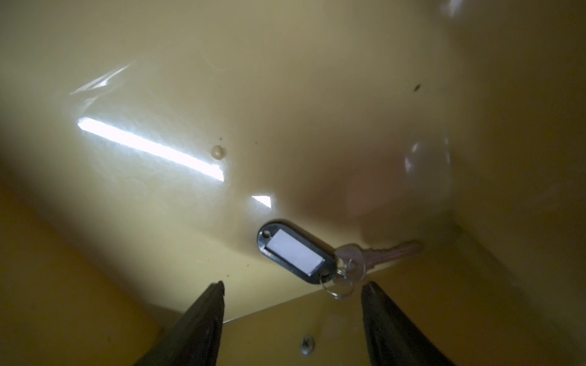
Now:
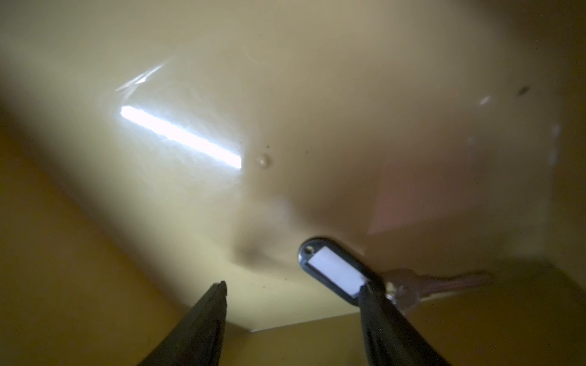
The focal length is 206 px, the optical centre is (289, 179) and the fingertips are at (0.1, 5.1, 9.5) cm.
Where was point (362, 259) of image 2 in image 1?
[314, 239]
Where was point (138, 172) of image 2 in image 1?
[95, 168]
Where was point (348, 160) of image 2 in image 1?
[293, 148]
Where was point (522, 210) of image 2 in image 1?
[435, 186]
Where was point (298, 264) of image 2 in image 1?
[258, 249]
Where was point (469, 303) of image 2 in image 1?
[404, 269]
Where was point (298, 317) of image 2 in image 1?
[263, 303]
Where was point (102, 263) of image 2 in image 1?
[53, 263]
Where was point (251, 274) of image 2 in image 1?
[213, 263]
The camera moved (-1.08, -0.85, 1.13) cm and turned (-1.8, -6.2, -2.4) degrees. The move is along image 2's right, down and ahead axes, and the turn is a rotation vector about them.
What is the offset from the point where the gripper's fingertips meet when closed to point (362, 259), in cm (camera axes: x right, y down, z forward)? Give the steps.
In image 1: (314, 239)
Lens distortion: small
With the camera's turn undone = (314, 239) rotated by (1.8, 6.2, 2.4) degrees = (334, 235)
Disparity in x = 334 - 362 = -28 px
Pixels from centre = 334 - 289 = 45 px
Depth = (focal length × move right - pixels from centre × move ahead) / disparity = (206 × (-1.08) - 45 × 1.13) / (-28) = (-222.48 - 50.85) / (-28) = -273.33 / (-28) = 9.8 cm
Right of the camera ≈ 3.5 cm
Down from the camera ≈ 3.6 cm
Offset = (right, down, depth) - fingertips = (3.5, 3.6, 9.8) - (0.1, 5.1, 9.5) = (3.4, -1.5, 0.3) cm
Between the fingers? maybe
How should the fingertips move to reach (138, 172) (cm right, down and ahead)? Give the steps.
In image 1: (95, 168)
Lens distortion: small
With the camera's turn undone = (95, 168) rotated by (1.8, 6.2, 2.4) degrees = (134, 156)
Disparity in y = 156 - 172 = -16 px
Pixels from centre = 156 - 179 = -23 px
Depth = (focal length × move down - pixels from centre × move ahead) / disparity = (206 × (-0.85) - (-23) × 1.13) / (-16) = (-175.1 - (-25.99)) / (-16) = -149.11 / (-16) = 9.3 cm
Right of the camera = (x - centre x) × depth / focal length = (138 - 289) × 9.3 / 206 = -6.8 cm
Down from the camera = (y - centre y) × depth / focal length = (172 - 179) × 9.3 / 206 = -0.3 cm
Offset = (right, down, depth) - fingertips = (-6.8, -0.3, 9.3) - (0.1, 5.1, 9.5) = (-6.9, -5.4, -0.2) cm
Between the fingers? no
